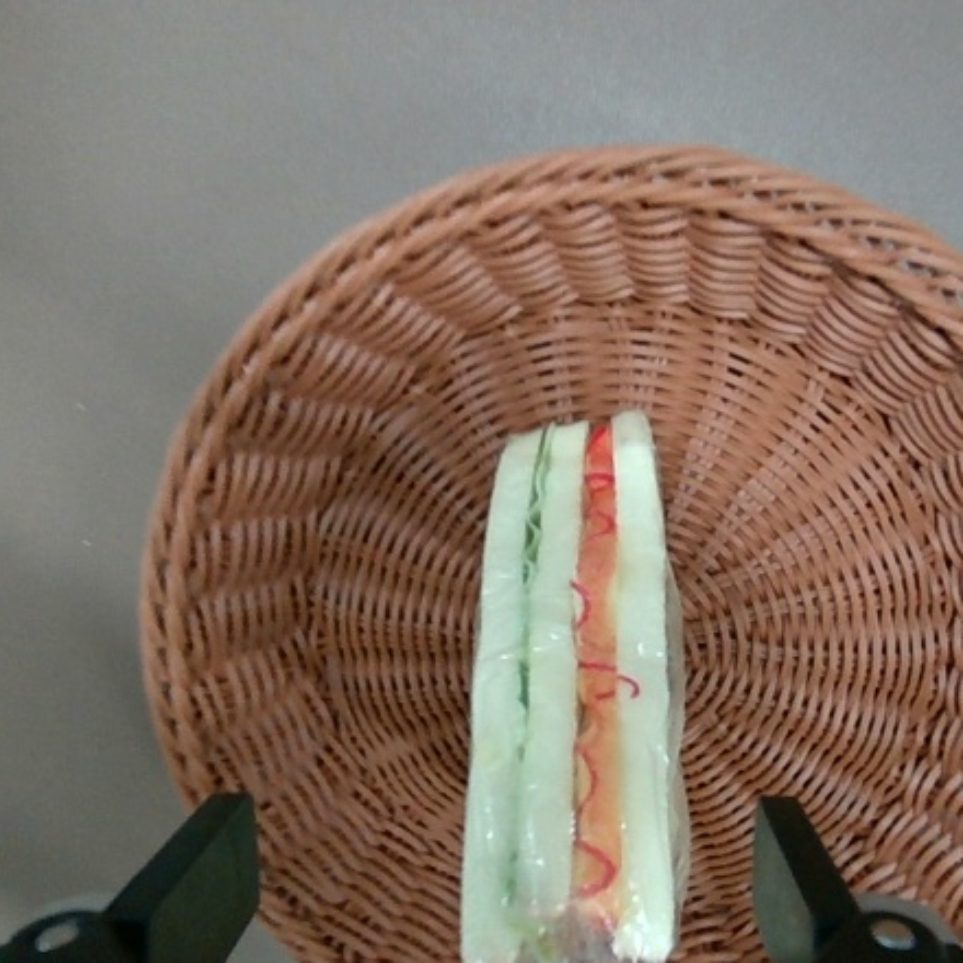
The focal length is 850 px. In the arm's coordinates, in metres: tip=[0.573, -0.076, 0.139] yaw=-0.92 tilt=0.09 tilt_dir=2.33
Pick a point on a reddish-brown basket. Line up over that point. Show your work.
Reddish-brown basket: pixel (902, 524)
Going straight down, the gripper lands at: (539, 724)
Error right in the image ≈ 0.108 m
Error up in the image ≈ 0.036 m
Image right, in the arm's axes = (cos(yaw), sin(yaw)) = (cos(-0.92), sin(-0.92)) = (0.606, -0.796)
Image up, in the arm's axes = (-sin(yaw), cos(yaw)) = (0.796, 0.606)
Move = error right × image right + error up × image up = 0.108 × (0.606, -0.796) + 0.036 × (0.796, 0.606) = (0.094, -0.064) m
Target = tip + move = (0.573, -0.076) + (0.094, -0.064) = (0.667, -0.140) m
Distance to move = √(0.094² + (-0.064)²) = 0.114 m
Lined up before moving (within 0.02 m)? 0.114 ≥ 0.02, so no
